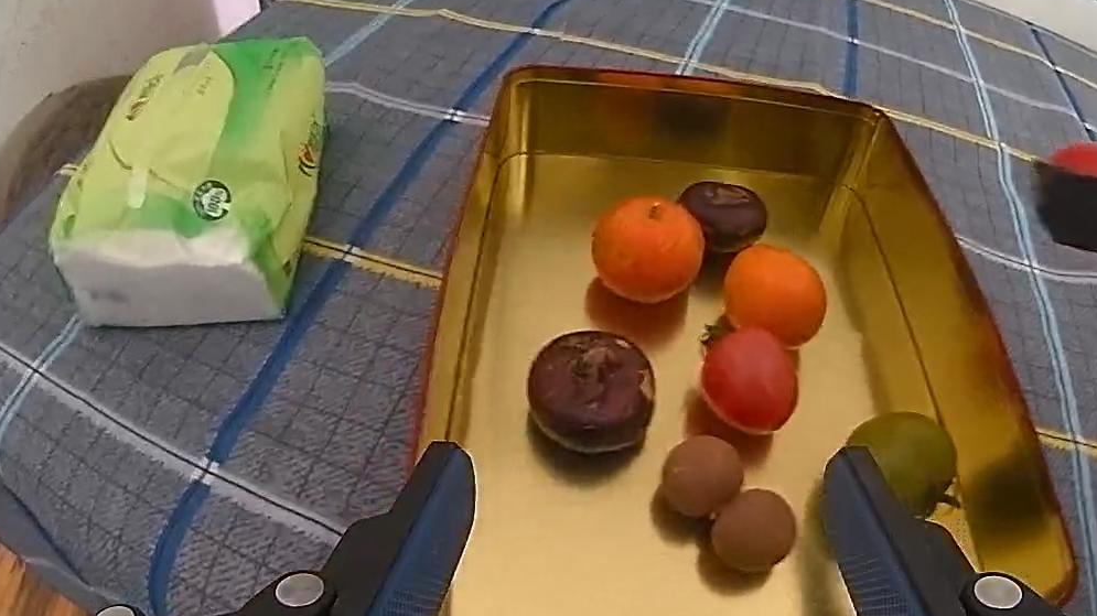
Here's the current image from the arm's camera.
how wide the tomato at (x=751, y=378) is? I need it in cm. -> 3.4 centimetres
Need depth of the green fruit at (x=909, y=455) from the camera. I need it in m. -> 0.189 metres
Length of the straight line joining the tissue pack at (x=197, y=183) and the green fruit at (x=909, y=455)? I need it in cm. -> 26.0 centimetres
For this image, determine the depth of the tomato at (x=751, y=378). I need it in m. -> 0.210 metres
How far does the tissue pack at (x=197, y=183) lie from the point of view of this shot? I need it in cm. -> 20.8 centimetres
